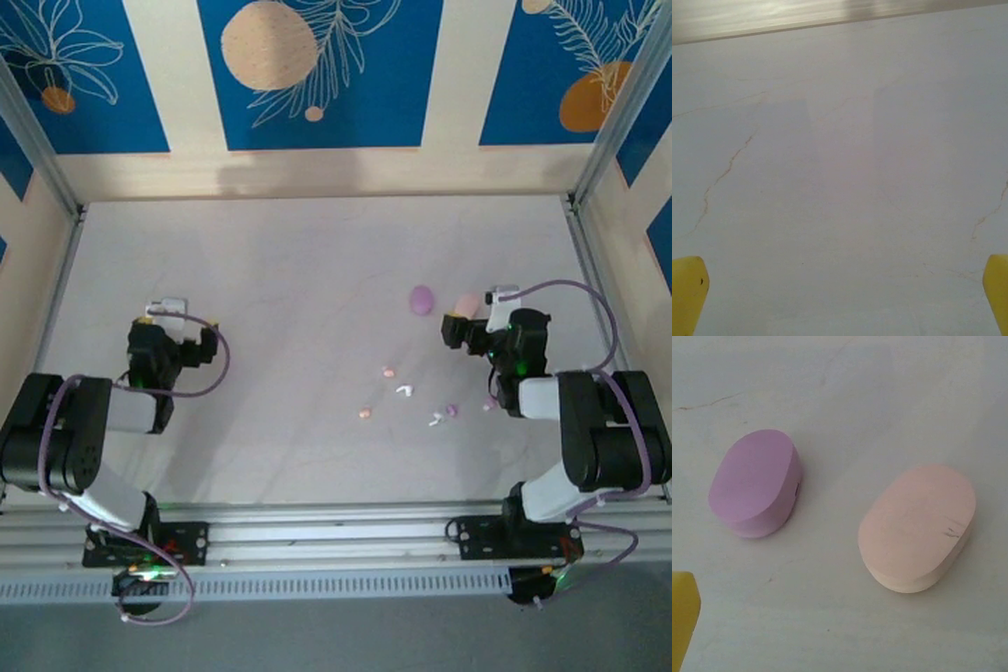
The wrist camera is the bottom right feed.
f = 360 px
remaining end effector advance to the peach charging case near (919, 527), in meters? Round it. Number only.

0.05

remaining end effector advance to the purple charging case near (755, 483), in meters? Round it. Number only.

0.09

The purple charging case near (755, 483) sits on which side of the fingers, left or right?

left

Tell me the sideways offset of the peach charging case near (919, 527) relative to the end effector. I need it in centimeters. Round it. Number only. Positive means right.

2

